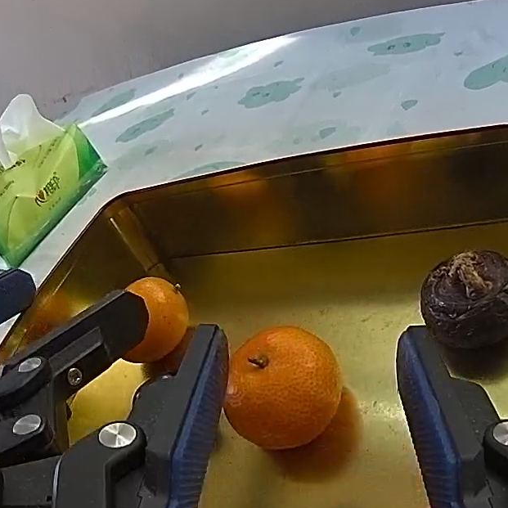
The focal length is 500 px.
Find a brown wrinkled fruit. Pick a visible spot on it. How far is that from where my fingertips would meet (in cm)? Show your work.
Where the fingertips would meet: pixel (313, 350), depth ≈ 12.9 cm
Brown wrinkled fruit: pixel (474, 301), depth ≈ 15.3 cm
Ahead = object depth - fingertip depth = 15.3 - 12.9 = 2.4 cm
Right of the fingertips ≈ 5.1 cm
Down from the fingertips ≈ -0.8 cm
Total distance = √(ahead² + right² + down²) = √(2.4² + 5.1² + (-0.8)²) = 5.7 cm
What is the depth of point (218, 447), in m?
0.17
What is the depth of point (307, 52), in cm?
47.4
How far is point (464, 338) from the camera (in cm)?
15.6
